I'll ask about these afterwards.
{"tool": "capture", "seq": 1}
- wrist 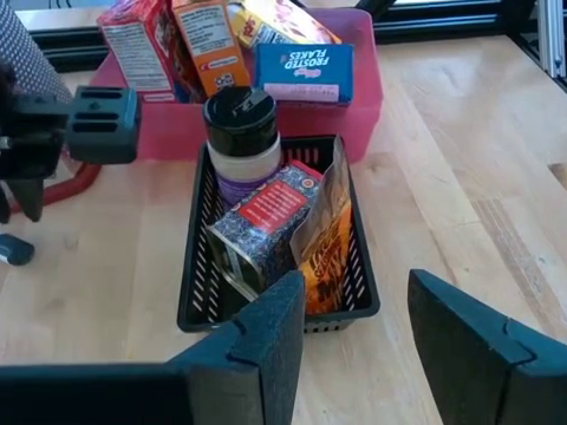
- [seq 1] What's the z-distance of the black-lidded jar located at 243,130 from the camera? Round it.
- 9 in
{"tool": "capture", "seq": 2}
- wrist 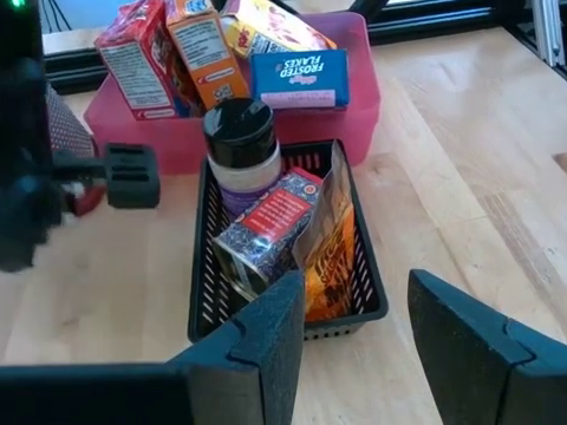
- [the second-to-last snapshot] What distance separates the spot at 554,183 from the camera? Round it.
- 13 in
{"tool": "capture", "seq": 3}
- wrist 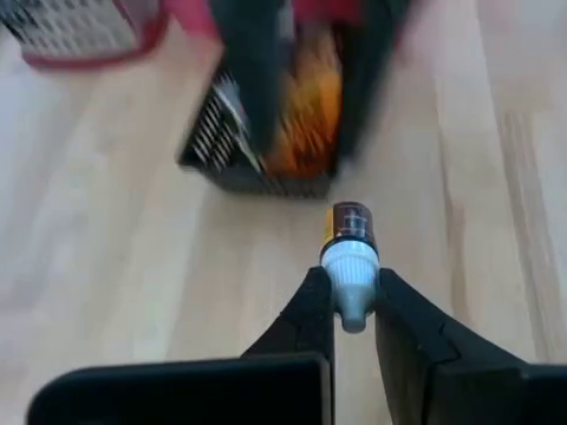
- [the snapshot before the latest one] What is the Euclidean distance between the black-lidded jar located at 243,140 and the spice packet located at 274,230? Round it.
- 2 in
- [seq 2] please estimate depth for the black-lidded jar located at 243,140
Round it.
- 9 in
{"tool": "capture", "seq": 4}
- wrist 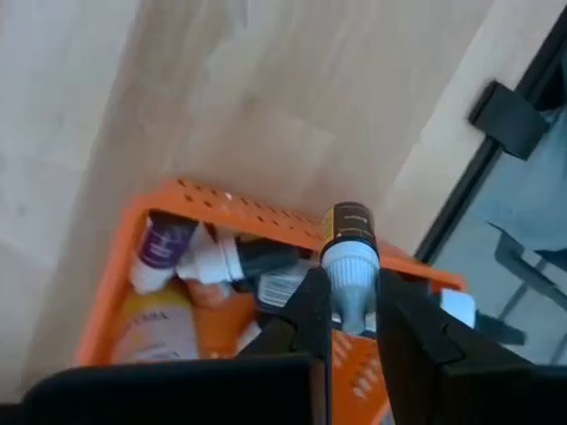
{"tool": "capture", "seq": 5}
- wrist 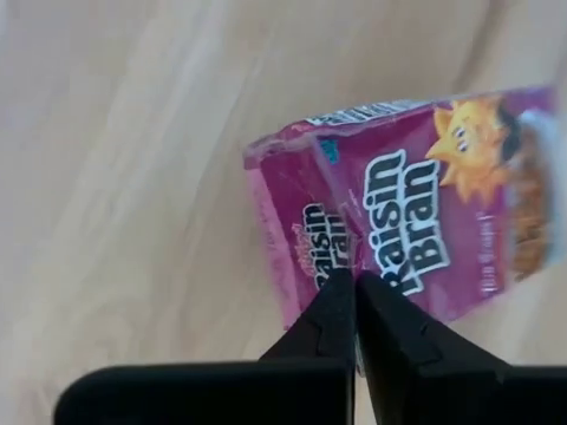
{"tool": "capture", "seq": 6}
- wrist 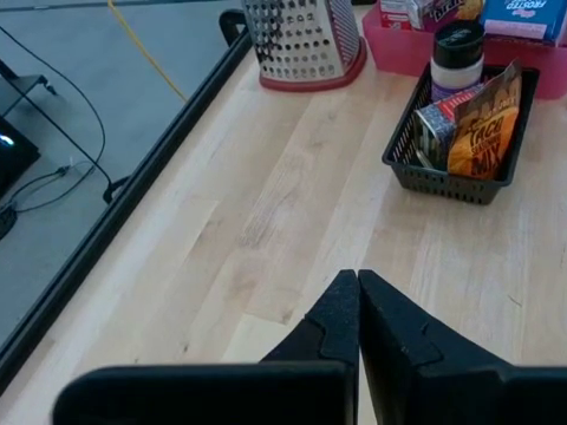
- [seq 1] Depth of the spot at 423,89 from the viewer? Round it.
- 17 in
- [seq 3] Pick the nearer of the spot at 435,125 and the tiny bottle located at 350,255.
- the tiny bottle located at 350,255
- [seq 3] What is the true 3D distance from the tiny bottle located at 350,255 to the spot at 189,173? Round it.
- 10 in
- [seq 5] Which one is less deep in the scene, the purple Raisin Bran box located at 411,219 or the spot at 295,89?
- the purple Raisin Bran box located at 411,219
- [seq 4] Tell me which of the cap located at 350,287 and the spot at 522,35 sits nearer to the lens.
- the cap located at 350,287
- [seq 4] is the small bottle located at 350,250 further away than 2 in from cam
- yes
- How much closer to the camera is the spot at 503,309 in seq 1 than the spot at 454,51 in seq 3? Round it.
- 3 in
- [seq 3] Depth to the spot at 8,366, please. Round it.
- 11 in
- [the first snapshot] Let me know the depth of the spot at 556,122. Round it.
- 15 in
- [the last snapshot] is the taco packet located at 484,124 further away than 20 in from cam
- no
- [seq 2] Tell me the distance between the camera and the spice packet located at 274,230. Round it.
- 9 in
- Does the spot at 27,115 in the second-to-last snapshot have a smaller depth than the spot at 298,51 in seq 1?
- yes
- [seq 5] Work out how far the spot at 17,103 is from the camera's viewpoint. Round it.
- 6 in
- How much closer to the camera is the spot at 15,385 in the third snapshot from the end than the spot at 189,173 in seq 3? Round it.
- 5 in
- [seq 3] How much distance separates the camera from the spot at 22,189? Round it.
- 14 in
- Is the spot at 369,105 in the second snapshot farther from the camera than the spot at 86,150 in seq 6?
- no
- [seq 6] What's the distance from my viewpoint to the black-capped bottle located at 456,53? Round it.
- 13 in
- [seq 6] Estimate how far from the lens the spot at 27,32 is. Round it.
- 134 in
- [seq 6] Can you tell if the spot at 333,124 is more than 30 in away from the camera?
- no
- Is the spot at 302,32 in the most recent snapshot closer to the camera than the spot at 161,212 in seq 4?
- no
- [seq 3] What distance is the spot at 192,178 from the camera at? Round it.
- 13 in
